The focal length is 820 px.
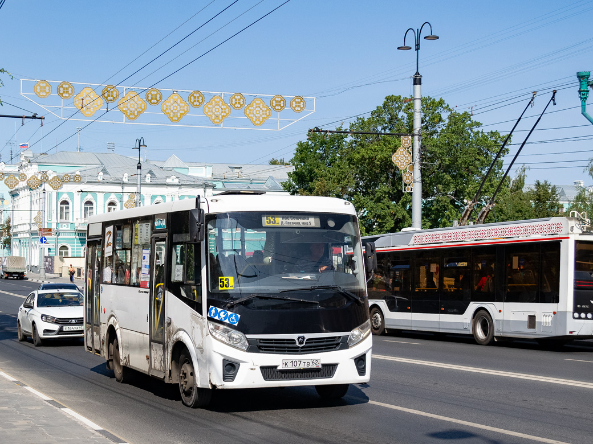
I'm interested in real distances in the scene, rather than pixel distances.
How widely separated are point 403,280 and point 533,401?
47.4 feet

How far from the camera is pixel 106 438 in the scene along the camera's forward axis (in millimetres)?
8236

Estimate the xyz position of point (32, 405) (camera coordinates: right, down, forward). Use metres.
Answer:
(-3.41, 2.37, 10.33)

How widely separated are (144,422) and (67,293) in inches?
542

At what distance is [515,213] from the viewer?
7665 centimetres

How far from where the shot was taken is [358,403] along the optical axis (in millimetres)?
11126

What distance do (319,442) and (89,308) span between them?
8.00 metres

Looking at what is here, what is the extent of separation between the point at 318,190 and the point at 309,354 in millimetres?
44648

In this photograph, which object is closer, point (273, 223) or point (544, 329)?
point (273, 223)

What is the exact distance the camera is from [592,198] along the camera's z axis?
63.8 metres

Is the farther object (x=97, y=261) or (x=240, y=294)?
(x=97, y=261)

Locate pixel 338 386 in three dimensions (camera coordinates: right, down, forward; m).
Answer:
(0.58, 2.27, 11.26)

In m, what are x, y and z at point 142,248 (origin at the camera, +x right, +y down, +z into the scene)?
(-2.38, 0.41, 12.47)

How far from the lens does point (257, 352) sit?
32.6ft

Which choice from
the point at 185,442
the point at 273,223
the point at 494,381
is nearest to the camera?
the point at 185,442

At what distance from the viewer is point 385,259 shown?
26783mm

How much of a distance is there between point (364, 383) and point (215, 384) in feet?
12.5

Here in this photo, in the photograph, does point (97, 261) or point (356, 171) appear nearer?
point (97, 261)

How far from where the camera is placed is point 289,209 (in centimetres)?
1075

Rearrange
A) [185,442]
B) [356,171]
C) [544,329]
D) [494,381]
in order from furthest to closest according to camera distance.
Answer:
1. [356,171]
2. [544,329]
3. [494,381]
4. [185,442]

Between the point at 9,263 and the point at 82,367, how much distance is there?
63.5m

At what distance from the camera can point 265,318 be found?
9966mm

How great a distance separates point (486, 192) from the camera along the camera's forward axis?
5205cm
